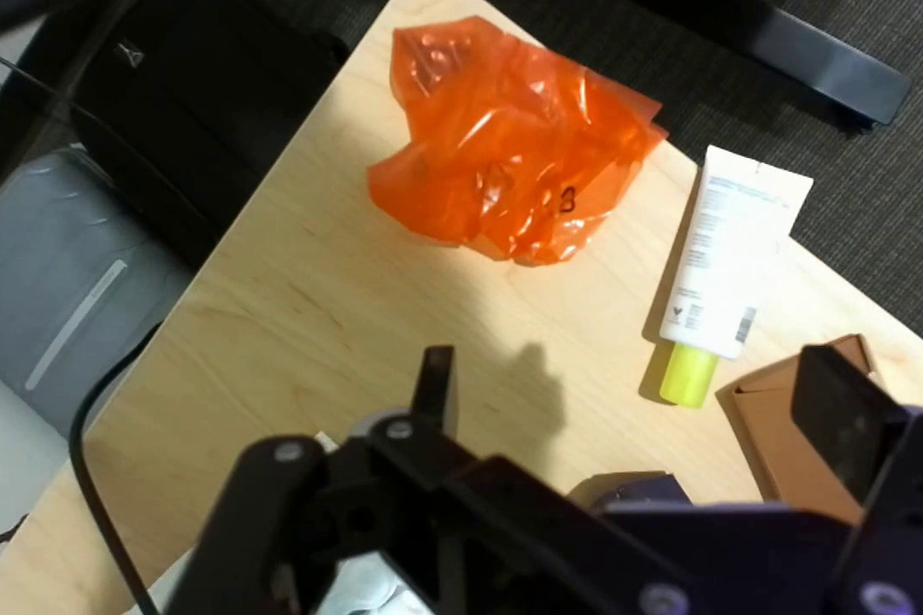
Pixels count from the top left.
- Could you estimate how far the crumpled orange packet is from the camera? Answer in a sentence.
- The crumpled orange packet sits about 285 millimetres away.
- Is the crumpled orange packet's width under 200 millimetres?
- yes
